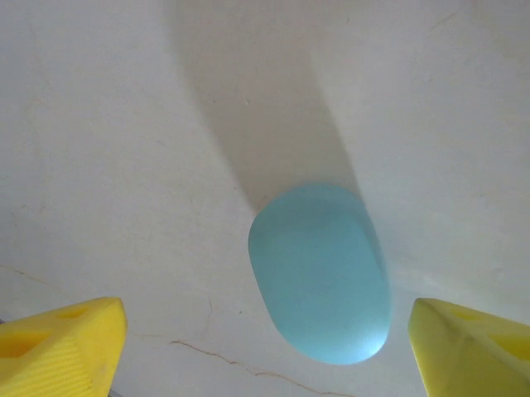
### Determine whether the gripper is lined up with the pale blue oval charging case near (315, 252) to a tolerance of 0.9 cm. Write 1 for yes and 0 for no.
0

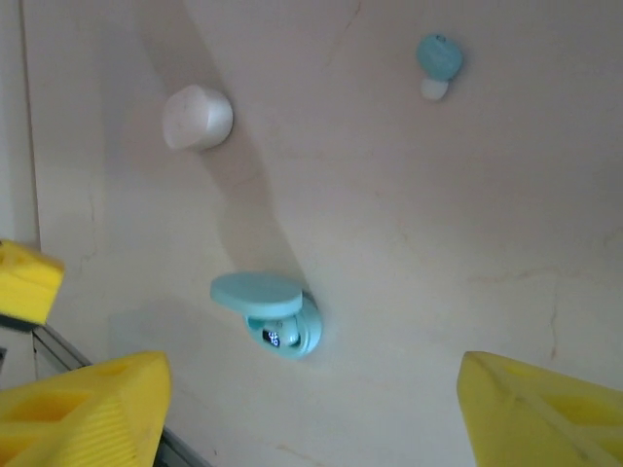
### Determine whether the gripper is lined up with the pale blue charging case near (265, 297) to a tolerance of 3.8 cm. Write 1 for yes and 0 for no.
0

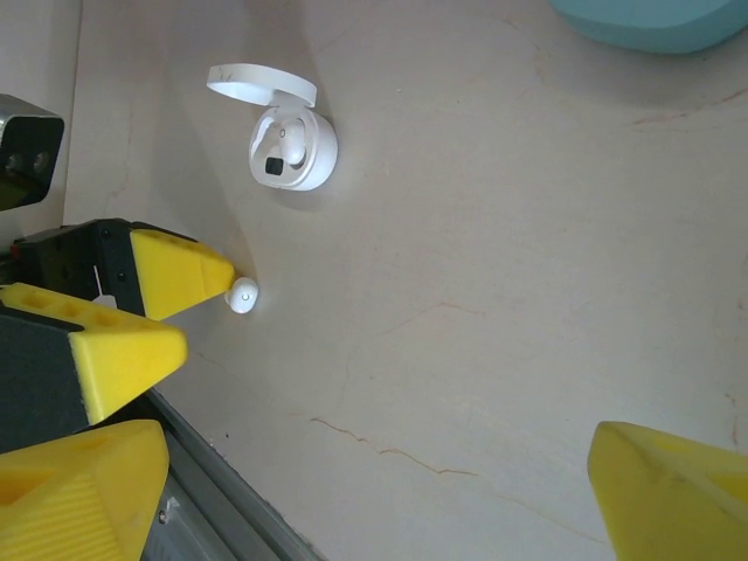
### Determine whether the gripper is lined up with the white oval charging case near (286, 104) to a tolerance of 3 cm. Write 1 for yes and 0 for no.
0

